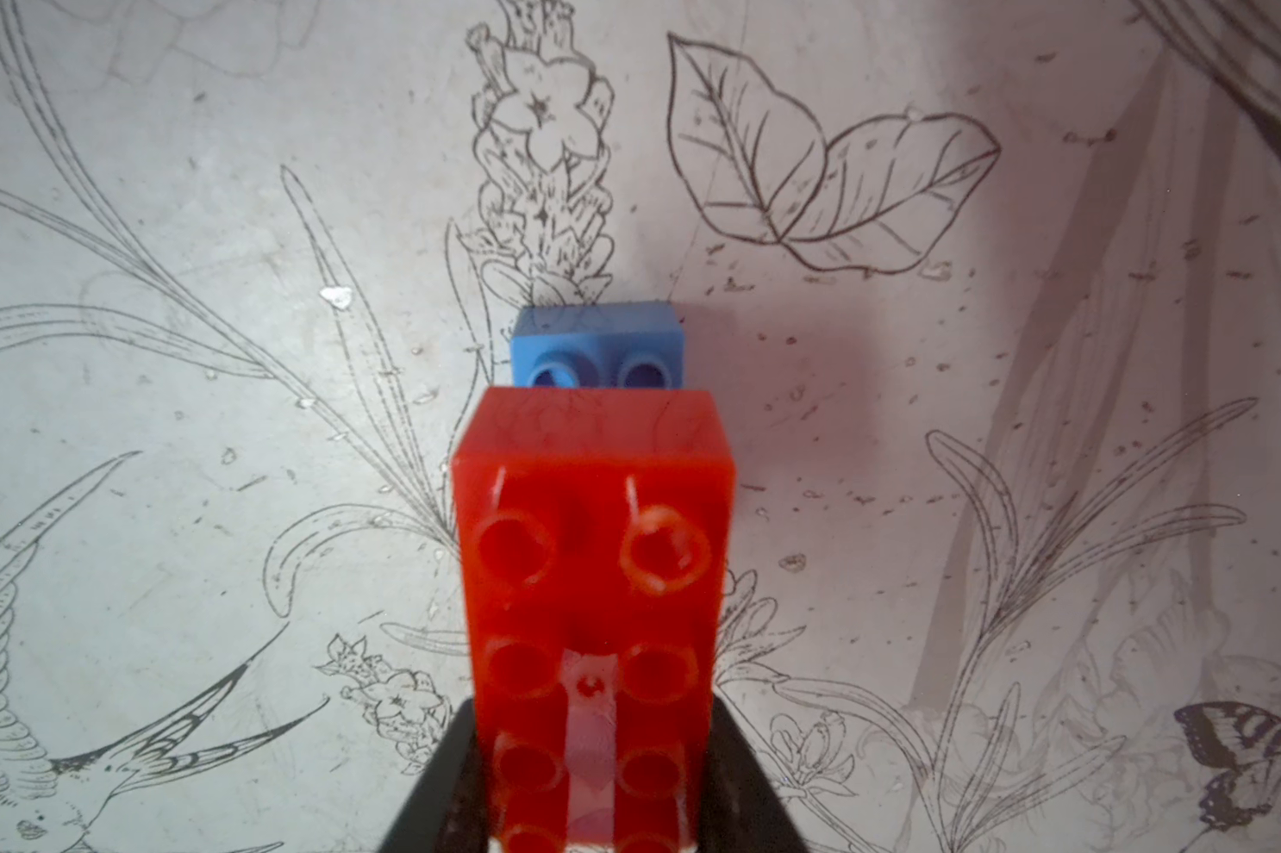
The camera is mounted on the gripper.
camera depth of the blue oblong base brick at 597,345 ... 106 mm
est. distance the blue oblong base brick at 597,345 to the red oblong brick at 593,577 ... 48 mm
the red oblong brick at 593,577 aperture needed ... 30 mm
